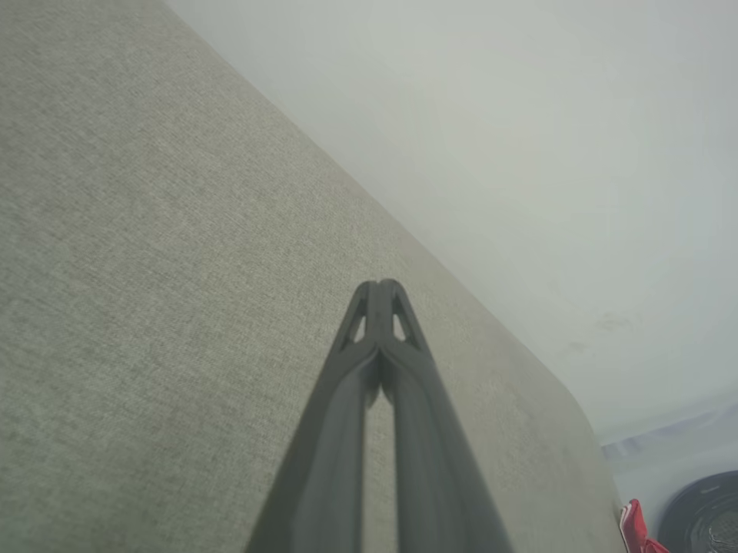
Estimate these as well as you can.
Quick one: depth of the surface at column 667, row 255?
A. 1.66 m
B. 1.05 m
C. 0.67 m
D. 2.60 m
C
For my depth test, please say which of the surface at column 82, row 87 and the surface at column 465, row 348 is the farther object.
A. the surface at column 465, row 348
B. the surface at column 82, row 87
A
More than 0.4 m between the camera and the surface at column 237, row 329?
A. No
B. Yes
A
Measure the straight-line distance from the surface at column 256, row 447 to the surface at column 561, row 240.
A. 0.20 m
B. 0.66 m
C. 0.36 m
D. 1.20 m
B
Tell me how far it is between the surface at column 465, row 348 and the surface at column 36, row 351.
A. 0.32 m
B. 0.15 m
A
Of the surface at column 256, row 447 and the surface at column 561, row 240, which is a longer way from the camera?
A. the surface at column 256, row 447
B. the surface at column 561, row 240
B
